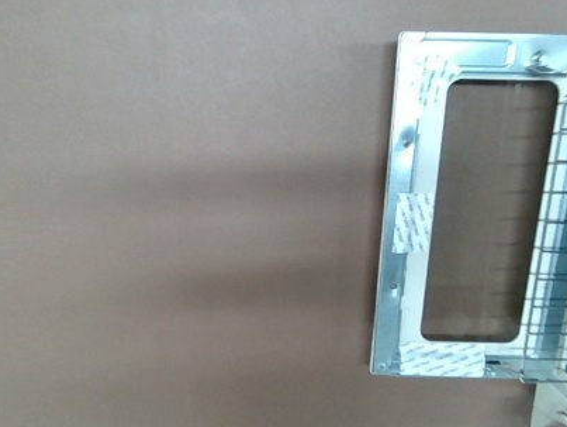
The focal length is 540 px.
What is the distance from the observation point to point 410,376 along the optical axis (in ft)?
1.61

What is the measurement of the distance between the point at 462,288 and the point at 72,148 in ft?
1.23

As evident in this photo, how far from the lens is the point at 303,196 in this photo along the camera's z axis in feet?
1.60

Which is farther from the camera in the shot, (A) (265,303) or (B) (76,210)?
(A) (265,303)

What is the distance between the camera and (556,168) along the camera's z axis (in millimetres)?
454

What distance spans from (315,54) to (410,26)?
0.263ft

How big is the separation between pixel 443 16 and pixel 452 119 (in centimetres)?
8.4

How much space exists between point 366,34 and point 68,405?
1.452 feet

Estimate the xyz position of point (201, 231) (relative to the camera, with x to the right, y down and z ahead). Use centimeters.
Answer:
(-7.4, 1.7, 48.7)

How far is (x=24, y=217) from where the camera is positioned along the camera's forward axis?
47.3cm

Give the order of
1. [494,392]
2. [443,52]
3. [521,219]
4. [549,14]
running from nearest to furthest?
[443,52] < [549,14] < [521,219] < [494,392]

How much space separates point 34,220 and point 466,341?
42.1 cm

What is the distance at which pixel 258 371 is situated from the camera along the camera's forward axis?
0.52 metres

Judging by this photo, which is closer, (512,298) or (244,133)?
(244,133)

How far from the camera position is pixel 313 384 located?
1.728ft

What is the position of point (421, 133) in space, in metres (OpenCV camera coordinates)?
(0.109, -0.063, 0.442)

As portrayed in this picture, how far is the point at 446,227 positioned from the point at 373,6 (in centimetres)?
20.2

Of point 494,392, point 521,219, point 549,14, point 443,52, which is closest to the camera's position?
point 443,52

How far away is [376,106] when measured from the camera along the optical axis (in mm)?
475

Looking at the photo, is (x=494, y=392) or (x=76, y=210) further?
(x=494, y=392)

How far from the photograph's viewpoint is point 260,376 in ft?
1.71

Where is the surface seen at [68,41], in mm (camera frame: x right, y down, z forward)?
(-178, -142, 445)

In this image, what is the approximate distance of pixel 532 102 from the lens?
48.3cm
